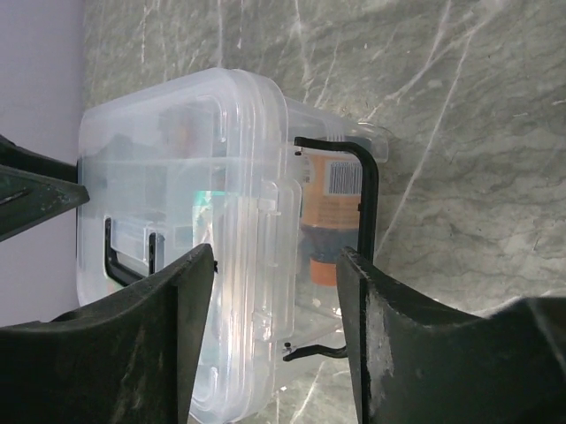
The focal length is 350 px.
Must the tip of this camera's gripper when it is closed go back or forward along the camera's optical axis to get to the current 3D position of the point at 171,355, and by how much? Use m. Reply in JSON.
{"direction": "back", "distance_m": 0.058}

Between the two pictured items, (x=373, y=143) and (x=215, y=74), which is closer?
(x=215, y=74)

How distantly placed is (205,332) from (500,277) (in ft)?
0.53

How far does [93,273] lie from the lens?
0.864ft

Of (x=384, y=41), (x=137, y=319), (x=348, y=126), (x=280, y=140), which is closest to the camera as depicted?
(x=137, y=319)

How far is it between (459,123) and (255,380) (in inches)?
7.13

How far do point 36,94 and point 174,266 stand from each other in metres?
0.74

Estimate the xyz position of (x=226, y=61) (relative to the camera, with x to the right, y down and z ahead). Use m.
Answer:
(-0.066, -0.155, 0.362)

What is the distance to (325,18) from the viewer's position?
273 mm

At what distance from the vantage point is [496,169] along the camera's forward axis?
7.63 inches

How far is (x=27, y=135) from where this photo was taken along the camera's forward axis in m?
0.65

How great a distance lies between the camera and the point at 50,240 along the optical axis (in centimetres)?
69.5

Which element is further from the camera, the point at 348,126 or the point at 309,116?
the point at 348,126

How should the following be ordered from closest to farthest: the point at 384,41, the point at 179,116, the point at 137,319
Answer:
the point at 137,319
the point at 179,116
the point at 384,41

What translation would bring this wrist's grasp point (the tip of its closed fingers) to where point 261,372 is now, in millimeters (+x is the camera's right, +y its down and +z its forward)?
(-10, 56, 5)

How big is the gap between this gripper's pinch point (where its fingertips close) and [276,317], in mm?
30

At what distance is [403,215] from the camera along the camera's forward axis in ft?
0.76

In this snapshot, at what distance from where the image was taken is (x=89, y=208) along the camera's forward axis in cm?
26.5

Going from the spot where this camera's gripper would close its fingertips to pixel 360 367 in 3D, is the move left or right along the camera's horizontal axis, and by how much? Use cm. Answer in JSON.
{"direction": "right", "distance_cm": 2.4}

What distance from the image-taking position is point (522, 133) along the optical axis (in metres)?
0.18

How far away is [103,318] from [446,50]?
228 mm

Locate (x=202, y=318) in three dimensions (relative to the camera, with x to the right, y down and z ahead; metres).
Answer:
(-0.032, 0.040, 0.126)

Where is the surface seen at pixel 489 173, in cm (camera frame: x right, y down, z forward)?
(11.4, -2.0, 19.6)

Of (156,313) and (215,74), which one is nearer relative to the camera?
(156,313)

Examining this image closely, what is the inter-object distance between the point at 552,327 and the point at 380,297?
53 millimetres

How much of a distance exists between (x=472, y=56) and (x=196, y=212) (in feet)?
0.59

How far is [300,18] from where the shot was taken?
291 millimetres
